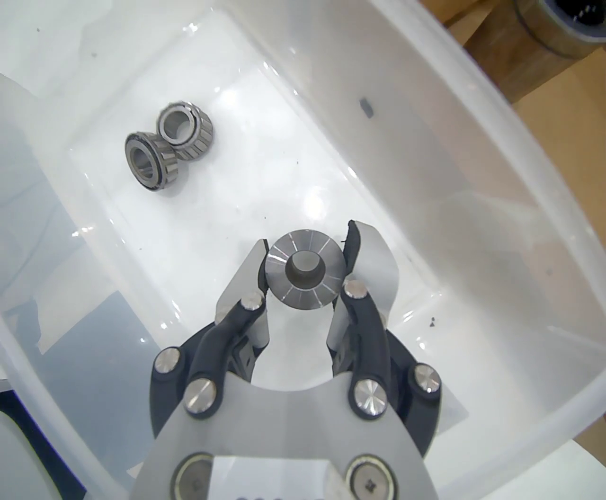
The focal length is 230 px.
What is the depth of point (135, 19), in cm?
17.0
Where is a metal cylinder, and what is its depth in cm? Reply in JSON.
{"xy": [524, 42], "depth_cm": 8.9}
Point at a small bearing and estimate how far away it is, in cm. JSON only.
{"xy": [182, 124], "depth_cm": 15.9}
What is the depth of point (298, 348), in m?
0.166
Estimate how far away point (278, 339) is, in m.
0.168
